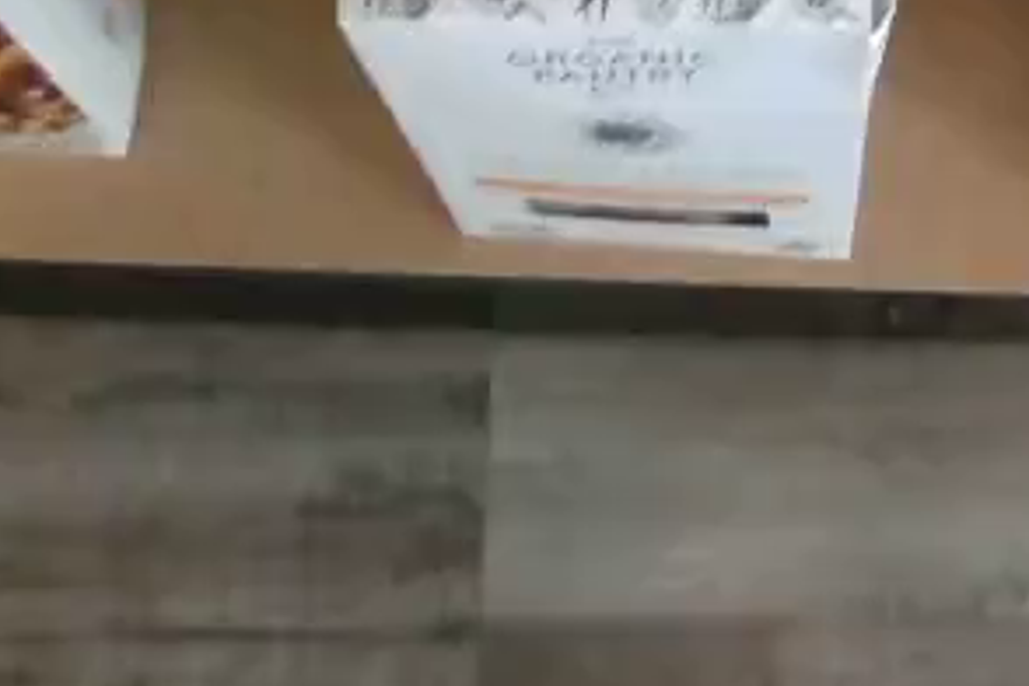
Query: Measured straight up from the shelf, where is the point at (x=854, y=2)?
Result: approximately 18.5cm
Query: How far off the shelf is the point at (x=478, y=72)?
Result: approximately 15.3cm
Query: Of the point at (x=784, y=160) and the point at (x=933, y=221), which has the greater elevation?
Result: the point at (x=784, y=160)
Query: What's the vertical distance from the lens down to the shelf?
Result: approximately 63.1cm
